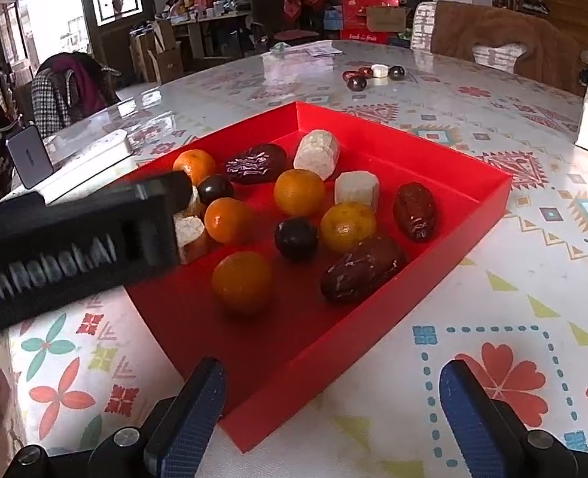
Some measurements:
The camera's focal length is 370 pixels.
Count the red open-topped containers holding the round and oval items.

There is one red open-topped container holding them.

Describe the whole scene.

A red open-topped tray holding orange, dark and pale rounded items sits on a table with a colorful floral and geometric pattern. Dark gripper parts show in the foreground, and a few small items lie farther back on the table. Chairs and other furnishings can be seen in the background.

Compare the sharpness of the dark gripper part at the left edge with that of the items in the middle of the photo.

The dark gripper part at the left edge is blurry, while the items in the middle look sharper.

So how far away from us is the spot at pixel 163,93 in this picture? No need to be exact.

65 centimetres

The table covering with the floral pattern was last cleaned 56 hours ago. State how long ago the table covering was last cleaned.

The table covering was last cleaned 56 hours ago.

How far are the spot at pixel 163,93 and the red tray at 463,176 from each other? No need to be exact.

60 centimetres

